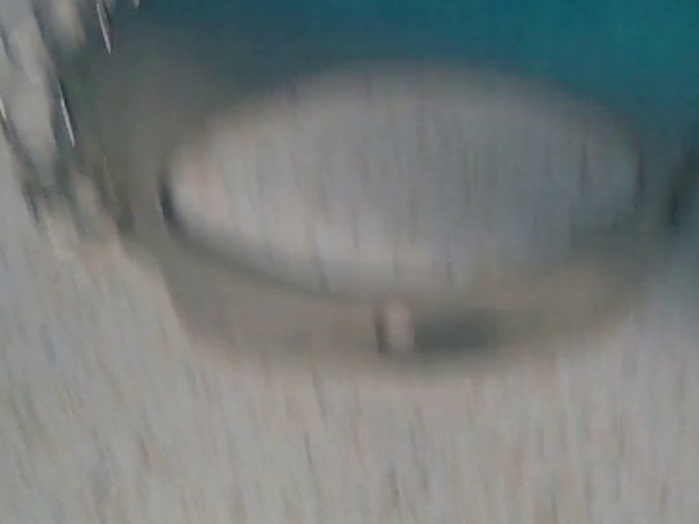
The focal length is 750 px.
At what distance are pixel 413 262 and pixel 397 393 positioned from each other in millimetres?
32

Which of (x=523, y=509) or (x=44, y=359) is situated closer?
(x=523, y=509)

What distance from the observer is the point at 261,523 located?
7.03 inches

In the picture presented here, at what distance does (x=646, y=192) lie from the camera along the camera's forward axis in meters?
0.174

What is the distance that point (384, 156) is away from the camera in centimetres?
18.4

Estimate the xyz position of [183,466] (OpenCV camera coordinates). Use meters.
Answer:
(-0.042, 0.051, 0.183)

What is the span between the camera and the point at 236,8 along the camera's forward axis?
0.192 metres

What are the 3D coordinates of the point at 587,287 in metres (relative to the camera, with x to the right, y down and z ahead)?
(0.055, 0.006, 0.174)

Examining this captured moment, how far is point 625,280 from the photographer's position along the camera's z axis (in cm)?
17.3

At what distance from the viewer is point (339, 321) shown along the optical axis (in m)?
0.181

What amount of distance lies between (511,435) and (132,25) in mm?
142

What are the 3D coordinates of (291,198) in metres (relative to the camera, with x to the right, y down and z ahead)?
(-0.015, -0.016, 0.186)

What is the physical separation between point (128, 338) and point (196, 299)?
0.83 inches

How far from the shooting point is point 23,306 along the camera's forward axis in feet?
0.635

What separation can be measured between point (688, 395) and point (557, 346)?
0.100 feet

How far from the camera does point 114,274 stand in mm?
191

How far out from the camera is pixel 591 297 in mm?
174

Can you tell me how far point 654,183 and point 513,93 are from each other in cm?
3.8

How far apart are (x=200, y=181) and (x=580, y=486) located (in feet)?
0.387
